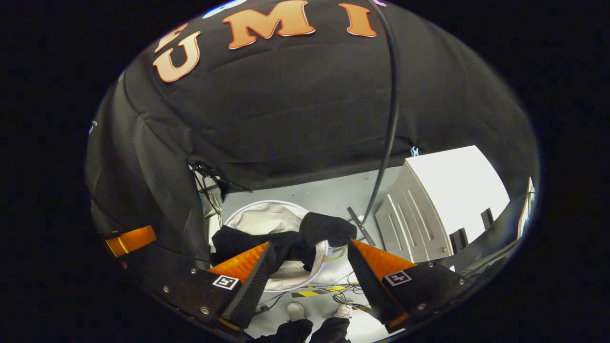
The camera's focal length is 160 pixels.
Query: From the camera's point of view, how much farther is point (341, 203) than point (324, 132) in centimetres?
Result: 20
Query: How far does point (366, 197) sit from point (364, 131) in centimetres?
Result: 54
Query: What depth does the camera see point (330, 72) at in centimetres?
Result: 57
Query: Looking at this photo, is point (249, 199) farther from the camera than point (364, 131)? Reply YES or NO.
Result: YES.
Query: Depth reading at point (366, 197) in centimetres?
Result: 106
Query: Tell me the distance from the viewpoint to point (345, 182). (Unit: centimetres)
Result: 117
